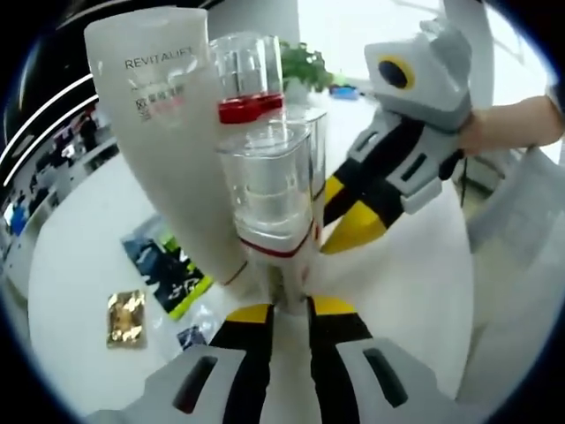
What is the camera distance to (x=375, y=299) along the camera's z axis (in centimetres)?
12.7

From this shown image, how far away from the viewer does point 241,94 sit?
0.08m

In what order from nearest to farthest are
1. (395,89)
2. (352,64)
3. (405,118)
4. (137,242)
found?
(395,89) < (405,118) < (137,242) < (352,64)

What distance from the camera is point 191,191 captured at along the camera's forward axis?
0.07 metres

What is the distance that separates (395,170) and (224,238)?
0.12m

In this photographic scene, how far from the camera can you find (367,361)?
44 mm

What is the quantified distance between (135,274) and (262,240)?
0.623ft

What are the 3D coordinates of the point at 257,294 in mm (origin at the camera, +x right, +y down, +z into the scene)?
(-23, 66, 139)

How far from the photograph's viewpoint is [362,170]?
5.44 inches

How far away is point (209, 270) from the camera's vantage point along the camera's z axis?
0.339 ft

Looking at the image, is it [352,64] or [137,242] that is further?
[352,64]

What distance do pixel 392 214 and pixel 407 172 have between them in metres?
0.03

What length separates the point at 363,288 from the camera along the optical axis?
0.14 meters

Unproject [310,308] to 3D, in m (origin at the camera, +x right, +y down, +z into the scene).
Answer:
(0.013, 0.053, 0.093)

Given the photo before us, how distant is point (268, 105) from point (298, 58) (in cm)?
84.6

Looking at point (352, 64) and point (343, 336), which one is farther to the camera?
point (352, 64)

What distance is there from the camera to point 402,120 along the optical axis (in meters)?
0.12

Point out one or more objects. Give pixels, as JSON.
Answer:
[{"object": "small clear-capped bottle", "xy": [269, 199]}]
